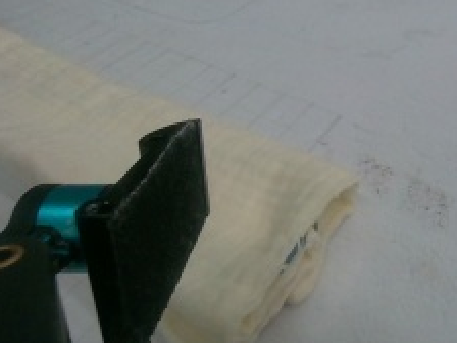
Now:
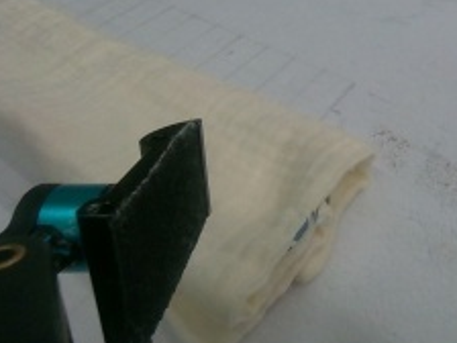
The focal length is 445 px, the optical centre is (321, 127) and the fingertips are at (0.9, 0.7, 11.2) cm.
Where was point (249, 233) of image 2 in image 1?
[244, 259]
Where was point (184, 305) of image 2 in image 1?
[184, 328]
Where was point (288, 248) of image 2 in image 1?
[280, 271]
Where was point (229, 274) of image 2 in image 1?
[225, 297]
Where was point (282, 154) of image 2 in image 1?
[273, 185]
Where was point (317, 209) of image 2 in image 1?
[305, 234]
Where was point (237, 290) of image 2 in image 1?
[233, 312]
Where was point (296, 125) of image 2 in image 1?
[286, 158]
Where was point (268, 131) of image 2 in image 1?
[260, 164]
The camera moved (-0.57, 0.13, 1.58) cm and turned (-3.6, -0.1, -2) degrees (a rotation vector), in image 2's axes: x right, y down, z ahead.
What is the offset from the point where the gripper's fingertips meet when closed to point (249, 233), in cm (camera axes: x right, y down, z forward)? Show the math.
In image 1: (244, 259)
Lens distortion: small
Corrected for the turn = (244, 259) rotated by (3.6, 0.1, 2) degrees = (242, 226)
Shift in x = 242 - 249 = -7 px, too small to triangulate
Estimated depth ≈ 14.9 cm
Right of the camera = (x - centre x) × depth / focal length = (249 - 321) × 14.9 / 445 = -2.4 cm
Down from the camera = (y - centre y) × depth / focal length = (233 - 127) × 14.9 / 445 = 3.5 cm
From the fingertips = (right, down, depth) - fingertips = (-2.4, 3.5, 14.9) - (0.9, 0.7, 11.2) = (-3.3, 2.8, 3.7) cm
Would closing now pinch that exact spot? no
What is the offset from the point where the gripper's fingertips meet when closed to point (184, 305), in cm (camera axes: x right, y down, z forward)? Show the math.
In image 1: (184, 328)
Lens distortion: small
Corrected for the turn = (184, 328) rotated by (3.6, 0.1, 2) degrees = (182, 290)
Shift in y = 290 - 305 = -15 px
Pixels from centre = 290 - 127 = 163 px
Depth = (focal length × move down - pixels from centre × move ahead) / shift = (445 × 0.13 - 163 × 1.58) / (-15) = (57.85 - 257.54) / (-15) = -199.69 / (-15) = 13.3 cm
Right of the camera = (x - centre x) × depth / focal length = (184 - 321) × 13.3 / 445 = -4.1 cm
Down from the camera = (y - centre y) × depth / focal length = (305 - 127) × 13.3 / 445 = 5.3 cm
From the fingertips = (right, down, depth) - fingertips = (-4.1, 5.3, 13.3) - (0.9, 0.7, 11.2) = (-5.0, 4.6, 2.1) cm
Would closing now pinch that exact spot? no
